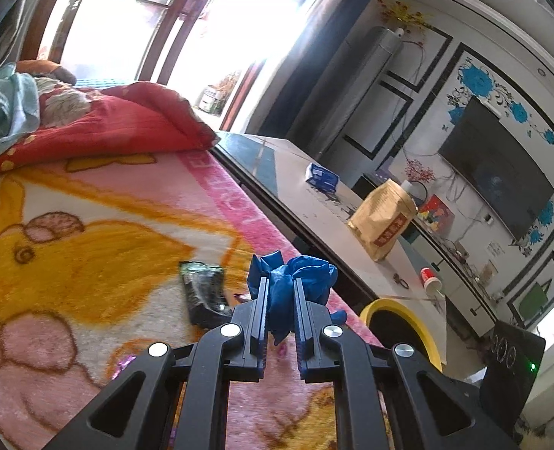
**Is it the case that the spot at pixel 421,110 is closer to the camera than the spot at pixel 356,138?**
Yes.

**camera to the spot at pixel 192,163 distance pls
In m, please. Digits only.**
0.40

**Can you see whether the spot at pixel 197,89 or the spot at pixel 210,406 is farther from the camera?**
spot at pixel 197,89

